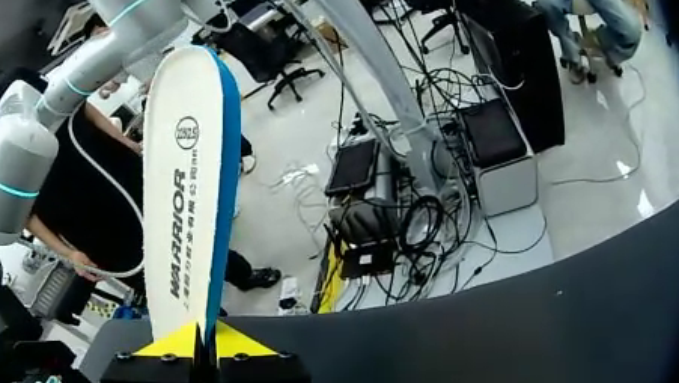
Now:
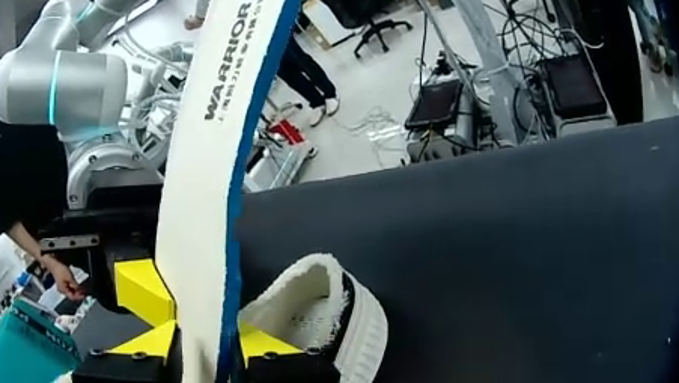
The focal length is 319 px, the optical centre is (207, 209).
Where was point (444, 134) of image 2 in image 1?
[365, 198]
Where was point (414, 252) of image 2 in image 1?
out of view
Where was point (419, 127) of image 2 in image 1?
[339, 193]
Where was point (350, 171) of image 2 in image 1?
[272, 230]
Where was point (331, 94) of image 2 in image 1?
[248, 151]
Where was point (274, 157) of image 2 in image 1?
hidden
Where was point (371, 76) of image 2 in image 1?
[285, 127]
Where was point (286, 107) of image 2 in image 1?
hidden
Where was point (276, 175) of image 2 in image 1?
hidden
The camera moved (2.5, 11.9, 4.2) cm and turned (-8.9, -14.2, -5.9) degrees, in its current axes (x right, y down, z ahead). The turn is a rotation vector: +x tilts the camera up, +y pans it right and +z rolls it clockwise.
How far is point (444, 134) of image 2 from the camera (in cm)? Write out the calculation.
Match in image 1: (365, 198)
Lens distortion: too large to triangulate
Depth ~ 75.4 cm
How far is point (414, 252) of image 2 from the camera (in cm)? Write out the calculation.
Match in image 1: out of view, so can't triangulate
Depth ~ 17.6 cm
